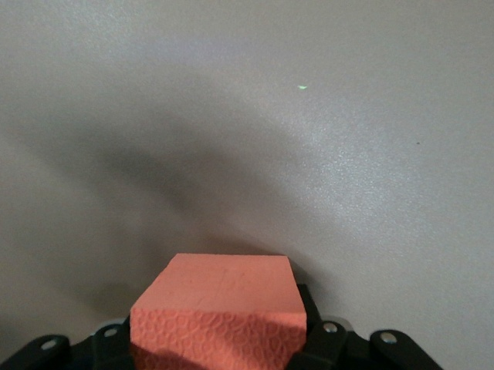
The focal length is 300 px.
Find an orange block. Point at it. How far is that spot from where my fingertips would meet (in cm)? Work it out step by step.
Where the fingertips would meet: at (229, 294), depth ≈ 16.4 cm
Orange block: at (217, 311), depth ≈ 9.7 cm
Forward = object depth - fingertip depth = 9.7 - 16.4 = -6.7 cm
Right of the fingertips ≈ 0.1 cm
Down from the fingertips ≈ -1.9 cm
Distance = sqrt(forward^2 + right^2 + down^2) = sqrt((-6.7)^2 + 0.1^2 + (-1.9)^2) = 7.0 cm
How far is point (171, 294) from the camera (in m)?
0.108
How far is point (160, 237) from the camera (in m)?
0.156
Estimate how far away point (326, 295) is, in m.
0.156
